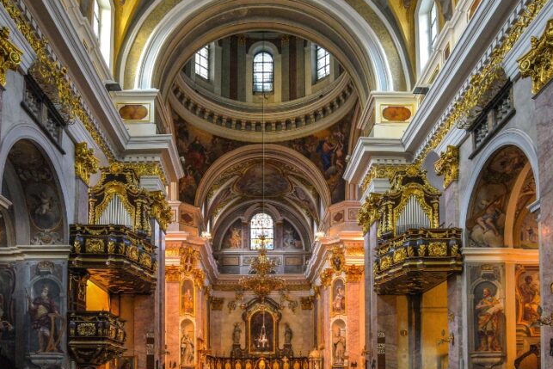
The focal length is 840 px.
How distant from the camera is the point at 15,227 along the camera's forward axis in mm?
14615

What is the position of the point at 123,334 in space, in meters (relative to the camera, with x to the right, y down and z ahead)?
(-3.04, 2.97, 16.52)

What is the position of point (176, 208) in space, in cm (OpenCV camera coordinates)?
(-366, 89, 3073)

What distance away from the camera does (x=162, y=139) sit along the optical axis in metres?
20.7

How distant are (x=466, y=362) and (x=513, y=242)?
232 centimetres

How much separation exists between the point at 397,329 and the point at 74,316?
8464 mm

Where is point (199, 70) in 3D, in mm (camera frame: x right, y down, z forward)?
(-3098, -4570, 33700)

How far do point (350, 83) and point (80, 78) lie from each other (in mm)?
15596

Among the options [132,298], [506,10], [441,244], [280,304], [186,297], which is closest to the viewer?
[506,10]

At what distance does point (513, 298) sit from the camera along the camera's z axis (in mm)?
14712

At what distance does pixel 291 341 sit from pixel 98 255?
101ft

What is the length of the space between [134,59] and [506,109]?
35.2ft

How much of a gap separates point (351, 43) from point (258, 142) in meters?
12.8

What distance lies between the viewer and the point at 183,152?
32.2 m

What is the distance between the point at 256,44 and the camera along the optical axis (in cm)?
3573

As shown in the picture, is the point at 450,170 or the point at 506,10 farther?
the point at 450,170

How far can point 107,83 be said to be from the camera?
19.2 meters

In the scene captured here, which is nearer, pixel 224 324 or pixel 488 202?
pixel 488 202

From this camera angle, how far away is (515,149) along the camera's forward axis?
43.0ft

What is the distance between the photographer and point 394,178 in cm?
1749

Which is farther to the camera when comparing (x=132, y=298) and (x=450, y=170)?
(x=132, y=298)

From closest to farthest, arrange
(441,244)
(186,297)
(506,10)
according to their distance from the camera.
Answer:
(506,10), (441,244), (186,297)

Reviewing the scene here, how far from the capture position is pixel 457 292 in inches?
594
